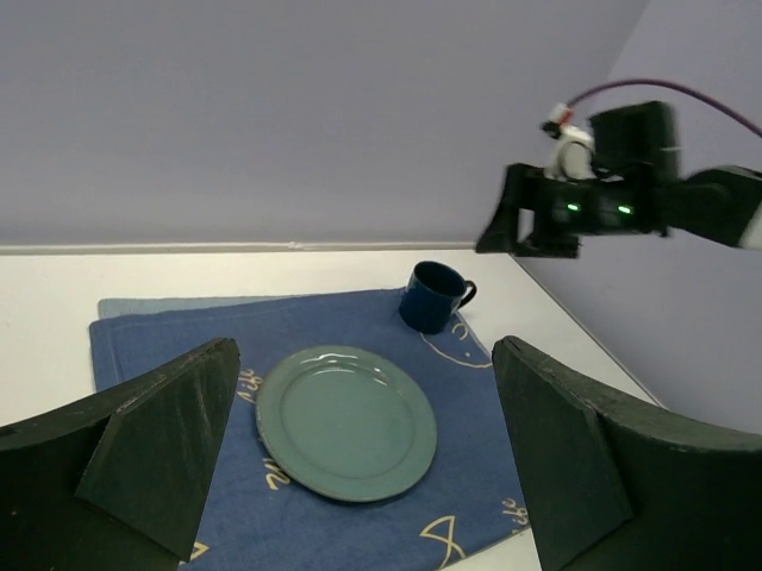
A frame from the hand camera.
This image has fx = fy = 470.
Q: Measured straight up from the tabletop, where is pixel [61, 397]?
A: 0.0 inches
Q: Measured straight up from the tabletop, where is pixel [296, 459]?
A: 0.6 inches
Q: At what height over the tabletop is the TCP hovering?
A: 14.1 inches
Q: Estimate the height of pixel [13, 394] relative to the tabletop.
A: 0.0 inches
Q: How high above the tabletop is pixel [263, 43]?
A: 12.3 inches
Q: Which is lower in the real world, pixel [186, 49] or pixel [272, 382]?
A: Pixel [272, 382]
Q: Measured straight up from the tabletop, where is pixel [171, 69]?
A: 10.2 inches
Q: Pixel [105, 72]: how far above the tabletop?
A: 9.5 inches
